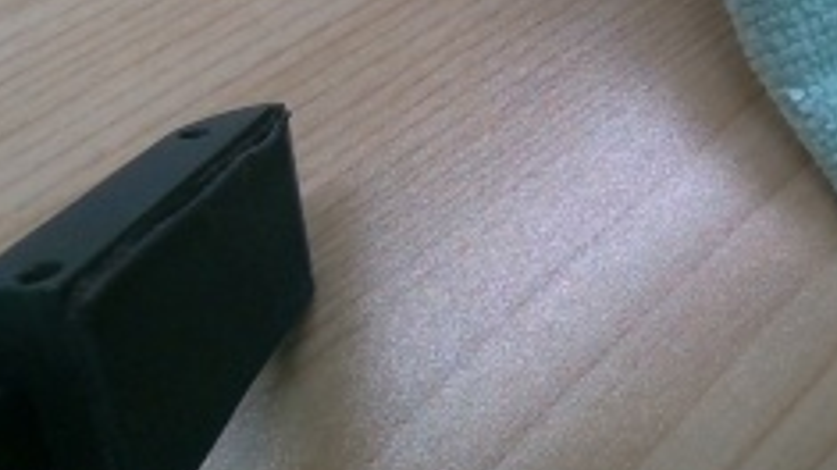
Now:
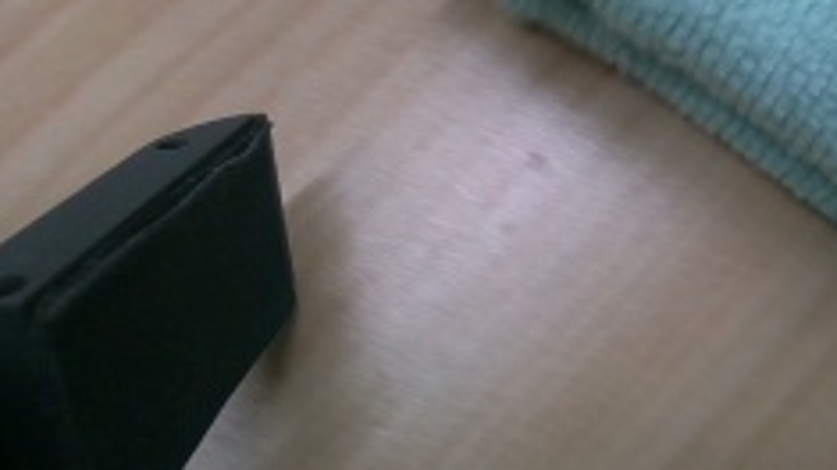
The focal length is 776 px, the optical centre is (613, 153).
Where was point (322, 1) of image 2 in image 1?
[813, 467]
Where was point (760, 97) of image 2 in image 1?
moved
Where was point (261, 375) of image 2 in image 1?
on the gripper
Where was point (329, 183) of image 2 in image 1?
moved
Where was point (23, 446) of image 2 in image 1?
on the gripper
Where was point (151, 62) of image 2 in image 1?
out of view
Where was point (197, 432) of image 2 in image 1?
on the gripper
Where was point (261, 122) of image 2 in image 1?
on the gripper
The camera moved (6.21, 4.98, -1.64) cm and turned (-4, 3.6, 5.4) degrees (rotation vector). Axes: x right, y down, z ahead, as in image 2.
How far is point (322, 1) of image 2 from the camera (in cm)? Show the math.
In image 1: (813, 467)
Lens distortion: small
Without the rotation = (813, 467) rotated by (4, -3.6, -5.4) degrees = (783, 385)
Disparity in x = 783 − 322 = 461 px
Pixels from centre = 783 − 613 = 170 px
Depth = (focal length × move right − pixels from centre × move ahead) ÷ disparity = (776 × 6.21 − 170 × (-1.64)) ÷ 461 = (4818.96 − (-278.8)) ÷ 461 = 5097.76 ÷ 461 = 11.1 cm
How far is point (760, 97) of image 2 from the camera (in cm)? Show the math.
In image 1: it moved, so can't triangulate
Depth ≈ 8.7 cm
